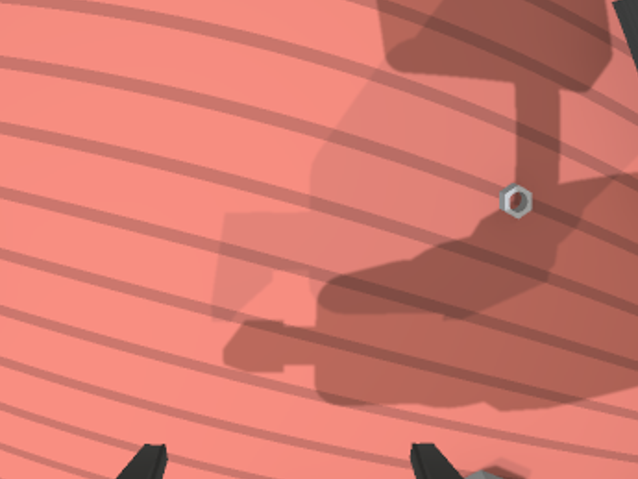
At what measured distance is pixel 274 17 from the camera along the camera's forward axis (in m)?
0.147

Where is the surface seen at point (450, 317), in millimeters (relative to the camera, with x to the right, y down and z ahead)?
(45, 26, 174)

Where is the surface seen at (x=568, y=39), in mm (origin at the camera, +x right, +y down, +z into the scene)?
(82, -68, 153)

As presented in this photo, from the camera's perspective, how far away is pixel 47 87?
0.483 feet

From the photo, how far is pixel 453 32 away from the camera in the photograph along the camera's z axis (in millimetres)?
151

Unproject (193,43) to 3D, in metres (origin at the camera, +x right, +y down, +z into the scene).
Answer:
(-0.037, -0.060, 0.148)

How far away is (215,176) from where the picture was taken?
158 millimetres

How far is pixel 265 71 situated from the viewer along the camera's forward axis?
151 mm

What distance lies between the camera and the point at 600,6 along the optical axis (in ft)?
0.492

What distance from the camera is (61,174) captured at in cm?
15.4

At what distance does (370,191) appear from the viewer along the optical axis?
0.162 metres

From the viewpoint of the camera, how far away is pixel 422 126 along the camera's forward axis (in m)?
0.158
